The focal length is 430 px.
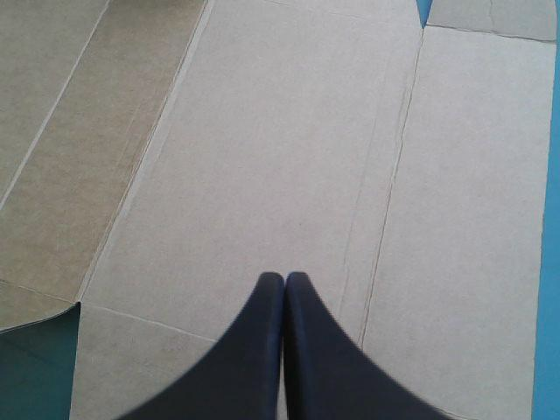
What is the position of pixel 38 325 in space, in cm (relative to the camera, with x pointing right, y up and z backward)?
(-16.0, -9.0, -28.9)

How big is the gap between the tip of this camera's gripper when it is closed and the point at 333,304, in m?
0.16

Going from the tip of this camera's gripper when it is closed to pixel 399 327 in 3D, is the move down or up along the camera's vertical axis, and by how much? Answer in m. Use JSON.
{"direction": "down", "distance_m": 0.053}

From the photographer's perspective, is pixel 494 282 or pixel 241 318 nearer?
pixel 241 318

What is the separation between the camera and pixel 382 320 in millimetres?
271

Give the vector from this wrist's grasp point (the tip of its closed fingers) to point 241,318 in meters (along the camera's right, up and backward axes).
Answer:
(-0.009, 0.005, 0.031)

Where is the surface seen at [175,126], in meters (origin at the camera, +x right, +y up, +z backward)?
(-0.081, 0.050, -0.339)

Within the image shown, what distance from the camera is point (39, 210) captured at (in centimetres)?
32.2

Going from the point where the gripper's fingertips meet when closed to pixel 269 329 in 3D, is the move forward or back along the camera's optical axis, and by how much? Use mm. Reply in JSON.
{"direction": "back", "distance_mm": 34}

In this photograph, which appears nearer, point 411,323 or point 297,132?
point 411,323

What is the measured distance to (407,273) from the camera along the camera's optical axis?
28.0 cm

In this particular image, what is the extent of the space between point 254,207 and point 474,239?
148 millimetres

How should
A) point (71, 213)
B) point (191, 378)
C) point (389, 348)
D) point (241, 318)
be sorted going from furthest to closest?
point (71, 213)
point (389, 348)
point (241, 318)
point (191, 378)

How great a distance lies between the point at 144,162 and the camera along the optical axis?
330mm

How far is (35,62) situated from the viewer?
1.239ft

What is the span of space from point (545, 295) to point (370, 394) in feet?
0.83

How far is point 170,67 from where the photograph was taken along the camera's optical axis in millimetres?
362

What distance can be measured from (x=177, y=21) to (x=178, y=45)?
26 millimetres

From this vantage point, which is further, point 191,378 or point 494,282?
point 494,282

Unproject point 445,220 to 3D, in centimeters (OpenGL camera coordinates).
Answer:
(11.2, -2.0, -29.1)

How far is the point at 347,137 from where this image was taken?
322 millimetres

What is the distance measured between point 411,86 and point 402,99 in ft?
0.05

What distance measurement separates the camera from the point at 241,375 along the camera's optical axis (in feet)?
0.23

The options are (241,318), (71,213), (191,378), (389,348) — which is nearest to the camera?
(191,378)

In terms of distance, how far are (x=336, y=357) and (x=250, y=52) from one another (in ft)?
1.04

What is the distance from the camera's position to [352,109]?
33.1 cm

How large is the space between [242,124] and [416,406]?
28.7 centimetres
